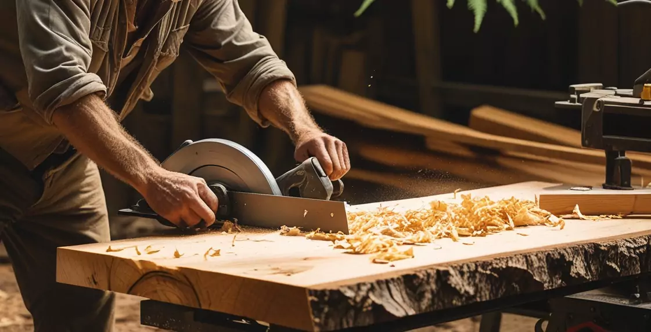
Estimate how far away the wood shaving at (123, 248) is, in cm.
220.3
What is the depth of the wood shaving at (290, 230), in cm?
243.4
